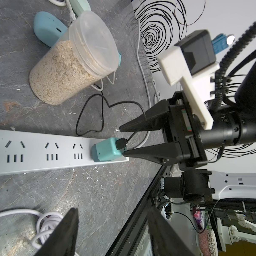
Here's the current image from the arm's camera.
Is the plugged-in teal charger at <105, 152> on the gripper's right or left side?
left
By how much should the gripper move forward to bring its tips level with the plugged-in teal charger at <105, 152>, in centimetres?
12.4
